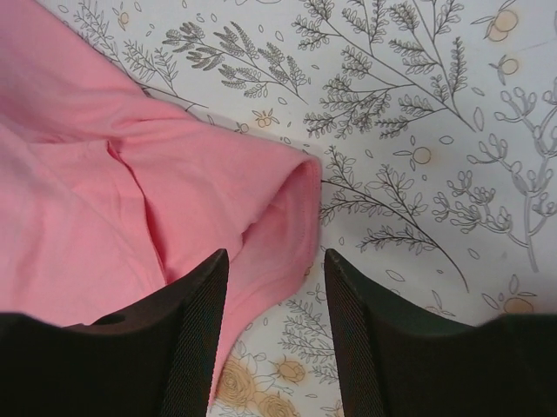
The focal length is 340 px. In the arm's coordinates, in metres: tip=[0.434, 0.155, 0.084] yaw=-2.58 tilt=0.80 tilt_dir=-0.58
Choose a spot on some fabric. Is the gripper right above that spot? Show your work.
Fabric: pixel (123, 190)
Spot straight below the gripper: (321, 226)
Offset right in the picture ≈ -0.153 m
Offset up in the picture ≈ 0.017 m
Picture right, in the arm's axes = (cos(yaw), sin(yaw)) = (cos(-2.58), sin(-2.58)) = (-0.846, -0.533)
Picture up, in the arm's axes = (-sin(yaw), cos(yaw)) = (0.533, -0.846)
Move = offset right · picture right + offset up · picture up = -0.153 · (-0.846, -0.533) + 0.017 · (0.533, -0.846) = (0.138, 0.067) m
Target = tip + move = (0.434, 0.155) + (0.138, 0.067) = (0.572, 0.222) m
Distance to move = √(0.138² + 0.067²) = 0.153 m
Lined up (within 0.02 m)? 0.153 ≥ 0.02, so no
